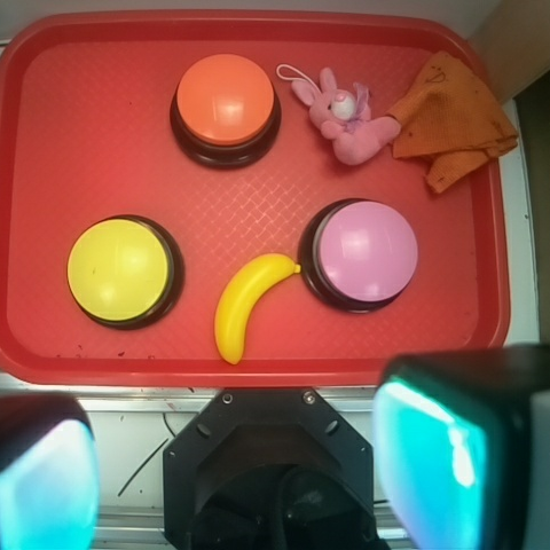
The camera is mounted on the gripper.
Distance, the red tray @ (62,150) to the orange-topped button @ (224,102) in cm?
Roughly 13.7 cm
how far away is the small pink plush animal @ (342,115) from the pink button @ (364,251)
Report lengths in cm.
Roughly 10.1 cm
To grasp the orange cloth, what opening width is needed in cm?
Roughly 7.9 cm
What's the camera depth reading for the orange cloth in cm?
Roughly 26.5 cm
